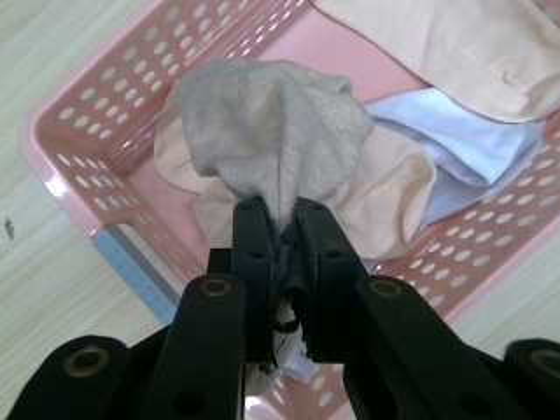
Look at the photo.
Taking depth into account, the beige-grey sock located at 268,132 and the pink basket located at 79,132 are 14 centimeters apart.
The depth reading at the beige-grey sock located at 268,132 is 12 centimeters.
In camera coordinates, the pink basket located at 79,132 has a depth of 21 centimeters.
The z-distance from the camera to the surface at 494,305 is 27 centimeters.
